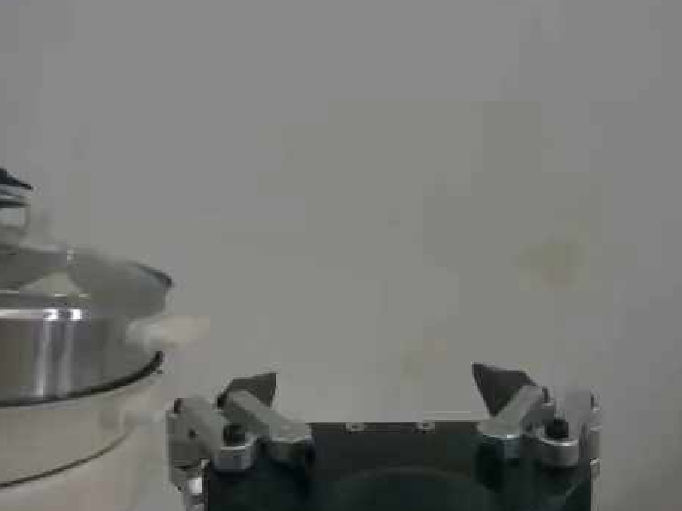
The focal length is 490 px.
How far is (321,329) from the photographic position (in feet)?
2.282

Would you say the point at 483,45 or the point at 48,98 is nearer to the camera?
the point at 483,45

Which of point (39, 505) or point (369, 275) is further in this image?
point (369, 275)

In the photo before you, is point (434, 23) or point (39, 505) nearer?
point (39, 505)

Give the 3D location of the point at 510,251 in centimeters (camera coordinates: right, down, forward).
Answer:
(23.1, -0.5, 65.3)

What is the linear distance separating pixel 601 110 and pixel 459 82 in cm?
18.7

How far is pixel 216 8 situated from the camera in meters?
0.690

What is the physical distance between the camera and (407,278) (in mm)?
675

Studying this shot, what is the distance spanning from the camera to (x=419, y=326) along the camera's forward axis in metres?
0.675

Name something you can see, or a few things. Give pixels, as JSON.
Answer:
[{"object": "cover", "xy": [42, 266]}]

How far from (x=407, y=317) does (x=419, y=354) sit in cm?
5.5

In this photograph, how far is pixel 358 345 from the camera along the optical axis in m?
0.689

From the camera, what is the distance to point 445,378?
67.4 cm

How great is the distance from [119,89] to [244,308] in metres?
0.371

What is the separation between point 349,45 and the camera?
2.177 ft

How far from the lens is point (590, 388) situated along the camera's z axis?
0.650 metres

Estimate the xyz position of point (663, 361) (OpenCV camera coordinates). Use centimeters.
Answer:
(43.7, 14.4, 63.5)

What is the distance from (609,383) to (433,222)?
328 millimetres
